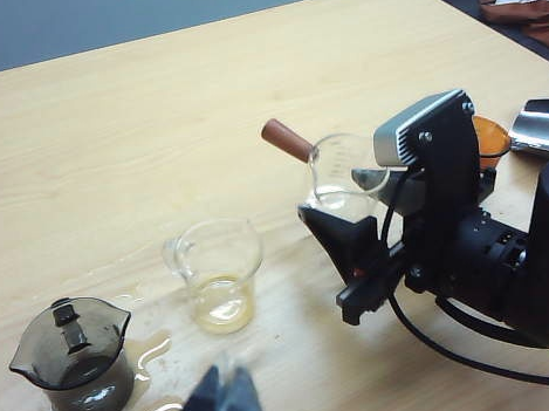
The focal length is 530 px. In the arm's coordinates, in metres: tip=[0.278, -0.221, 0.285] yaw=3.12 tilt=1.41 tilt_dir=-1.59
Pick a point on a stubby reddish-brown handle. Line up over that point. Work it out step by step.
Stubby reddish-brown handle: pixel (288, 139)
Spot straight below the gripper: below the picture
Gap right in the picture ≈ 0.013 m
Gap up in the picture ≈ 0.289 m
Picture right, in the arm's axes = (cos(yaw), sin(yaw)) = (cos(3.12), sin(3.12)) = (-1.000, 0.022)
Picture up, in the arm's axes = (-sin(yaw), cos(yaw)) = (-0.022, -1.000)
Move = gap right × picture right + gap up × picture up = 0.013 × (-1.000, 0.022) + 0.289 × (-0.022, -1.000) = (-0.019, -0.289) m
Goal = tip + move = (0.278, -0.221) + (-0.019, -0.289) = (0.259, -0.510) m
Distance to move = √((-0.019)² + (-0.289)²) = 0.290 m
Lined up to begin with (within 0.02 m)? 0.290 ≥ 0.02, so no
